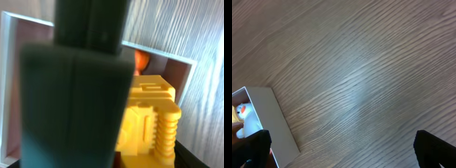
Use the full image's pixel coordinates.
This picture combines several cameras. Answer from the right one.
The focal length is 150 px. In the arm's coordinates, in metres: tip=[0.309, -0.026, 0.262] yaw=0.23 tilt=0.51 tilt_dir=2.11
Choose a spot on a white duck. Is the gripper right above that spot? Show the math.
White duck: at (247, 122)
Going straight down, the gripper lands at: (359, 104)
Offset right in the picture ≈ -0.253 m
Offset up in the picture ≈ -0.039 m
Picture right, in the arm's axes = (cos(yaw), sin(yaw)) = (cos(0.23), sin(0.23)) = (0.974, 0.228)
Picture up, in the arm's axes = (-sin(yaw), cos(yaw)) = (-0.228, 0.974)
Move = offset right × picture right + offset up × picture up = -0.253 × (0.974, 0.228) + (-0.039) × (-0.228, 0.974) = (-0.238, -0.096) m
Target = tip + move = (0.309, -0.026) + (-0.238, -0.096) = (0.071, -0.122) m
Length of the move = √((-0.238)² + (-0.096)²) = 0.257 m
Lined up (within 0.02 m)? 0.257 ≥ 0.02, so no
